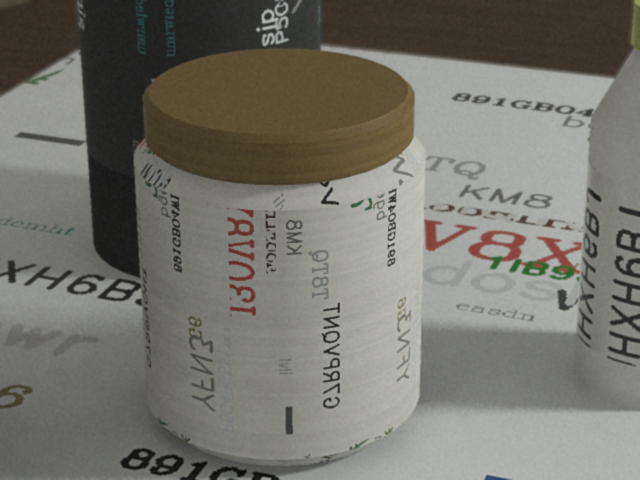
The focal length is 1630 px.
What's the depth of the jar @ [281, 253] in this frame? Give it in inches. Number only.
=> 17.6
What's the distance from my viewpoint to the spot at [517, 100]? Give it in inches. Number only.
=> 30.4
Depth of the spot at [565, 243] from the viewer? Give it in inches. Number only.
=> 24.6
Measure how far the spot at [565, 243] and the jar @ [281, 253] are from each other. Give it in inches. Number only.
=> 8.1
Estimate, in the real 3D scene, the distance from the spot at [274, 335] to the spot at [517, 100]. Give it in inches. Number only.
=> 13.6
